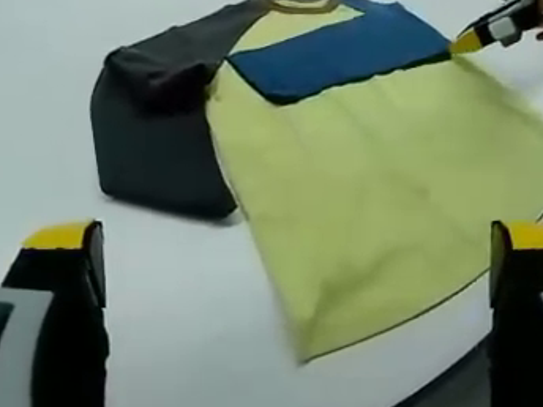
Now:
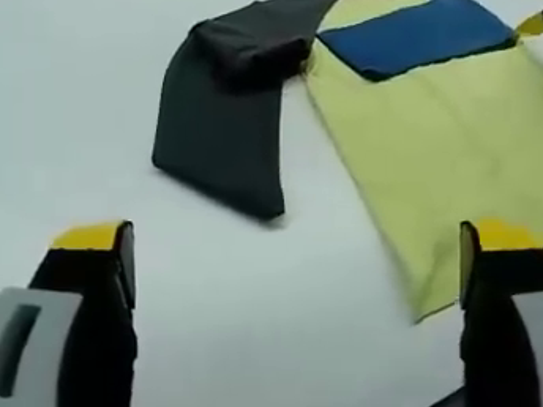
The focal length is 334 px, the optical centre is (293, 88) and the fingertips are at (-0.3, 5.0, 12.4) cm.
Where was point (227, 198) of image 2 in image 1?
[178, 210]
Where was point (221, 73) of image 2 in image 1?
[137, 99]
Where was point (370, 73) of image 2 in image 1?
[275, 97]
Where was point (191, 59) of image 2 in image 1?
[111, 86]
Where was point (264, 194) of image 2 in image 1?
[212, 203]
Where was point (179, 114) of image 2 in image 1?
[110, 137]
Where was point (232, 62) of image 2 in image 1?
[144, 89]
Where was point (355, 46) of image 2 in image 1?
[265, 69]
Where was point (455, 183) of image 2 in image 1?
[366, 211]
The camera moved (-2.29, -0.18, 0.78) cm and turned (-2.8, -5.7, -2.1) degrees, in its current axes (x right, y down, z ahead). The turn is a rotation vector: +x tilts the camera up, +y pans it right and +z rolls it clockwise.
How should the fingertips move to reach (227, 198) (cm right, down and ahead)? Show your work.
Match in image 1: (178, 210)
Lens distortion: too large to triangulate
Depth by eye: about 21.3 cm
Right of the camera: about -4.4 cm
Down from the camera: about 7.4 cm
From the fingertips = (right, down, depth) - fingertips = (-4.4, 7.4, 21.3) - (-0.3, 5.0, 12.4) = (-4.1, 2.4, 8.9) cm
Between the fingers? no
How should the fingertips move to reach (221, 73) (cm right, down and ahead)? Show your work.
Match in image 1: (137, 99)
Lens distortion: too large to triangulate
Depth by eye: about 30.0 cm
Right of the camera = (x - centre x) * depth / focal length = (221 - 293) * 30.0 / 334 = -6.5 cm
Down from the camera = (y - centre y) * depth / focal length = (73 - 88) * 30.0 / 334 = -1.3 cm
From the fingertips = (right, down, depth) - fingertips = (-6.5, -1.3, 30.0) - (-0.3, 5.0, 12.4) = (-6.2, -6.3, 17.6) cm
Between the fingers? no
